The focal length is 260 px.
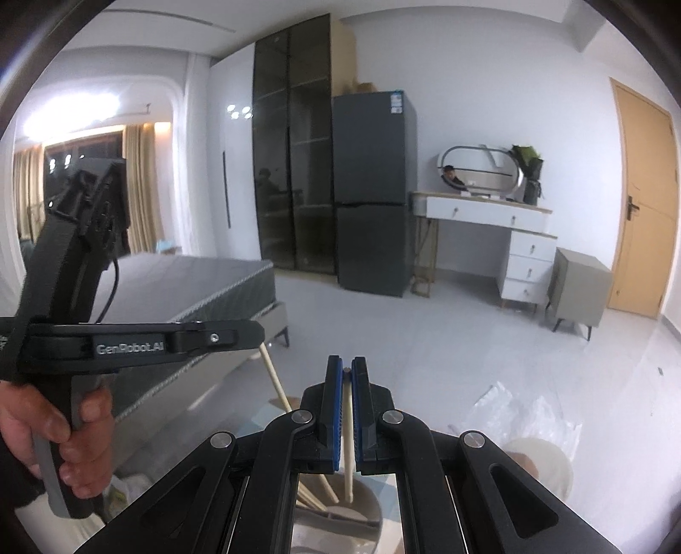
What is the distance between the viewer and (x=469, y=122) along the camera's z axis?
1.526 m

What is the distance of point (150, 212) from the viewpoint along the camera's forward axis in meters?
3.136

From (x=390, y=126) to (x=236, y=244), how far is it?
1.784 meters

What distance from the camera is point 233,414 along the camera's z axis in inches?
34.45

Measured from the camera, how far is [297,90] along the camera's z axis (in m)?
1.536

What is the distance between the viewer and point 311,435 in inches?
2.93

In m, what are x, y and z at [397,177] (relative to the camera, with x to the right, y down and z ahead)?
(0.307, -0.725, 1.472)

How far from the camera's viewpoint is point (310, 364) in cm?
118.6

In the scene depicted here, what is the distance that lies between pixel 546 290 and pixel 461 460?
1872mm

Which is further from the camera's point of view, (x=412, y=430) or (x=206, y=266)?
(x=206, y=266)

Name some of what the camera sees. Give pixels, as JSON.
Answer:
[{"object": "white bowl", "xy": [541, 465]}]

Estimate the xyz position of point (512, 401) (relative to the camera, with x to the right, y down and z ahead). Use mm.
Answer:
(676, 429, 856)

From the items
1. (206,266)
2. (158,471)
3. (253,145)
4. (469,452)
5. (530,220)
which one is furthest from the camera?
(253,145)

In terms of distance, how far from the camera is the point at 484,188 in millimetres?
1659

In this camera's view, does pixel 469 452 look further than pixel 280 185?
No

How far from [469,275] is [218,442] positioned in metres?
2.270

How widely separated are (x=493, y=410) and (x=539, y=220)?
118.6 centimetres

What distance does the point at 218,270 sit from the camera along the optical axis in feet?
3.604
